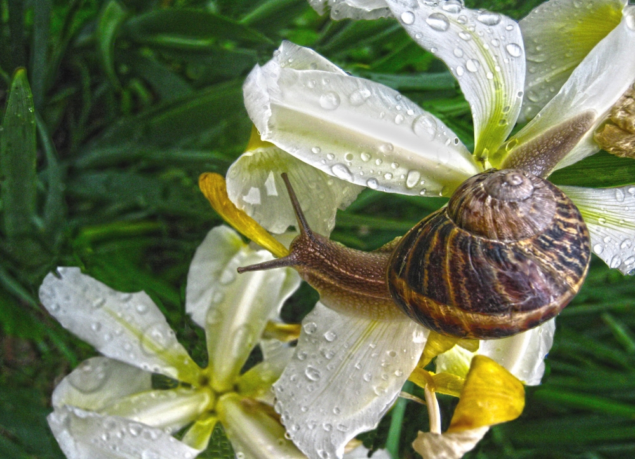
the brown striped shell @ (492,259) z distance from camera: 12 centimeters.
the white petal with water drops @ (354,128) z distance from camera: 13 centimeters.
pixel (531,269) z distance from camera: 12 centimeters.
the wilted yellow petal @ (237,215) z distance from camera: 14 centimeters.
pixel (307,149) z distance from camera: 13 centimeters.
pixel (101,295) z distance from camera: 16 centimeters.
